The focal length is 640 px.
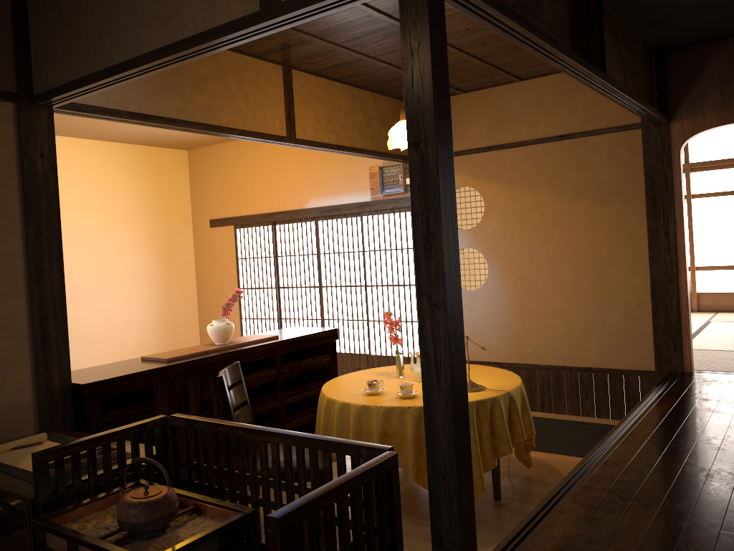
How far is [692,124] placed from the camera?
5013 millimetres

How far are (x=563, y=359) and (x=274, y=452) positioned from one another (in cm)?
395

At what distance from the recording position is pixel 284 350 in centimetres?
460

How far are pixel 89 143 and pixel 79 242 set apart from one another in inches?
45.5

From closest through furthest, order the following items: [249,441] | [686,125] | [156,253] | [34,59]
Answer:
1. [249,441]
2. [34,59]
3. [686,125]
4. [156,253]

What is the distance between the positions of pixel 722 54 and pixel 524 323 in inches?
107

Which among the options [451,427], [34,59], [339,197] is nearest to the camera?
[451,427]

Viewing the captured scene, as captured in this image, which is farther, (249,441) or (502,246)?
(502,246)

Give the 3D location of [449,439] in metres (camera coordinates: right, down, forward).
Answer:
(0.26, 0.56, 1.96)

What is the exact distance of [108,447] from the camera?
8.10 ft

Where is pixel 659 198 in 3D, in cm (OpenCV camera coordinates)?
(238, -48, 516)

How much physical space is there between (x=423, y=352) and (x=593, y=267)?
394 centimetres

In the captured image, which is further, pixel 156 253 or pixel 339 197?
pixel 156 253

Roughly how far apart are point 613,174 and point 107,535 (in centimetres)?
470

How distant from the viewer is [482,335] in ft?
20.1

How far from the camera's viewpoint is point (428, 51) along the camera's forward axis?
1943 millimetres

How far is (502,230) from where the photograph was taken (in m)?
5.97

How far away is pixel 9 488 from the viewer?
2.38 metres

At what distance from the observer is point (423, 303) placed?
199 centimetres

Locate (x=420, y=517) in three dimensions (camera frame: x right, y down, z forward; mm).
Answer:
(313, 1527, 3726)

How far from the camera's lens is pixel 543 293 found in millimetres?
5772

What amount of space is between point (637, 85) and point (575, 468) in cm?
292

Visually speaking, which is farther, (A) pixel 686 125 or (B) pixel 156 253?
(B) pixel 156 253
